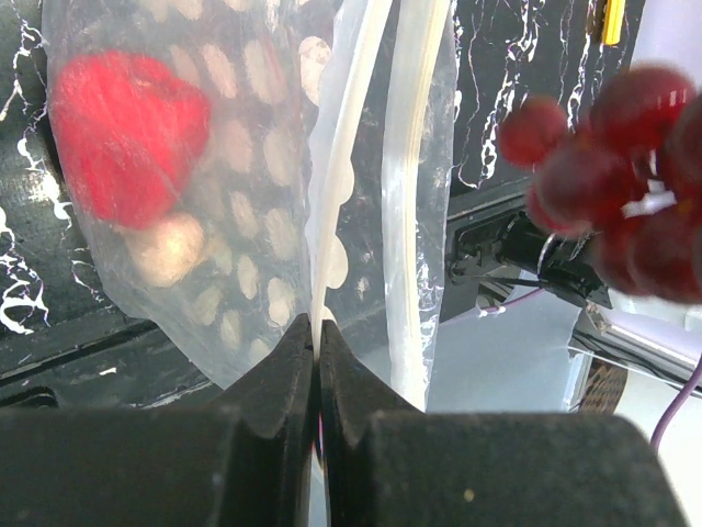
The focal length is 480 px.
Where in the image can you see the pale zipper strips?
[408, 165]

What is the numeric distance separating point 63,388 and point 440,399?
46.7cm

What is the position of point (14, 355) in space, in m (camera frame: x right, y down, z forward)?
(-0.219, 0.060, 0.293)

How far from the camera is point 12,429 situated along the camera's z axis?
3.1 centimetres

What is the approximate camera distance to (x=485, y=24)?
1.477 feet

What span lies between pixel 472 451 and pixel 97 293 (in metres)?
0.33

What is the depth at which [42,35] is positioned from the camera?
0.25m

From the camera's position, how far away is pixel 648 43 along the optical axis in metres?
0.65

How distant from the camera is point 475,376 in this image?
683 millimetres

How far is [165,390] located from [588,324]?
727 millimetres

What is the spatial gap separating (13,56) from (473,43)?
37.2cm

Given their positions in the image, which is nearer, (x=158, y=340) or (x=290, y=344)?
(x=290, y=344)

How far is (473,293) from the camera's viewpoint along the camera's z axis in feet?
1.95

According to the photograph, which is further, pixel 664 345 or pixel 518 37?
pixel 664 345

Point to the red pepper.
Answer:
[124, 136]

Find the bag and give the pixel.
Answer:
(251, 220)

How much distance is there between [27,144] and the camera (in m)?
0.26

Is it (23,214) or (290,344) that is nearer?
(290,344)

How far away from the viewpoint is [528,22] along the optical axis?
0.49 m

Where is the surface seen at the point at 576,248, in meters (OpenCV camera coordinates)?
(0.234, -0.015, 0.507)
